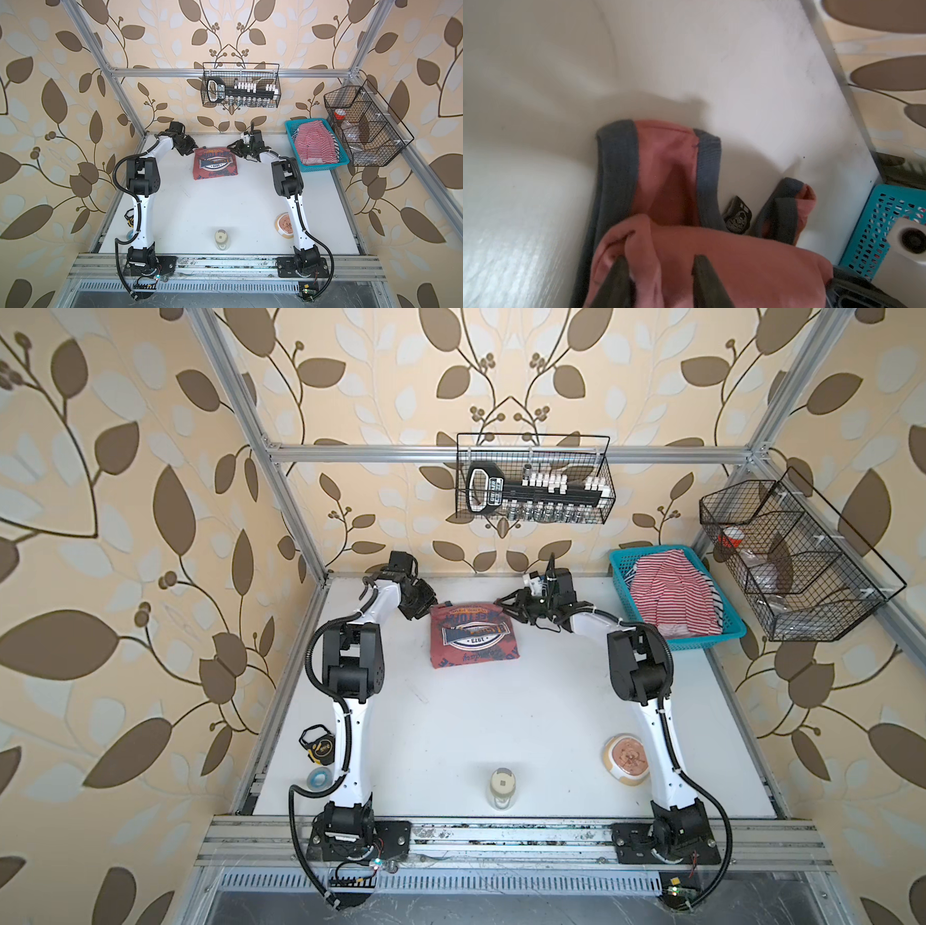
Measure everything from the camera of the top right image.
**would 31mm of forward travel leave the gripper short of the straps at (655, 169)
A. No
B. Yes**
B

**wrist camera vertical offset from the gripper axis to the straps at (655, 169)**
Up 12mm

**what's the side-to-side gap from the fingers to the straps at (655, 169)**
Left 3mm

